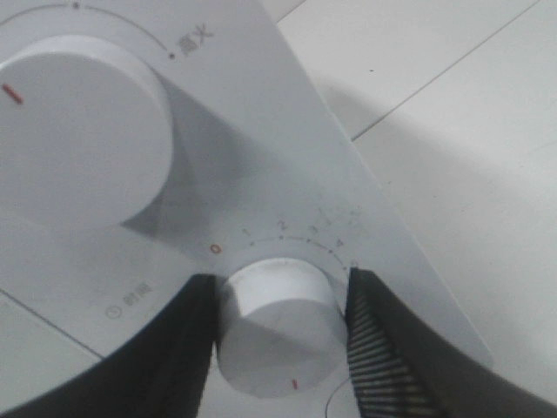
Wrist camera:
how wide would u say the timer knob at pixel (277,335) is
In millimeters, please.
33
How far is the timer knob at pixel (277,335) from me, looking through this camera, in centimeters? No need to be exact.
11
